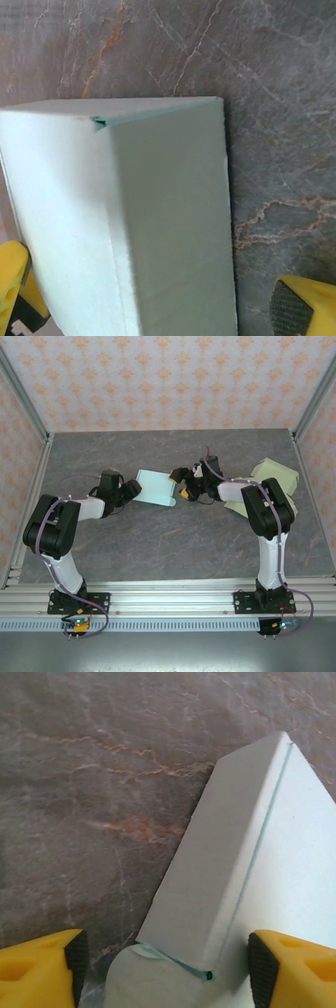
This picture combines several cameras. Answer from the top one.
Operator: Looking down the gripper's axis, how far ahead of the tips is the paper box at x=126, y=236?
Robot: 0.3in.
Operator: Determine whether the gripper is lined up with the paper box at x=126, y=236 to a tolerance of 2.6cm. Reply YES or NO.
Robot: YES.
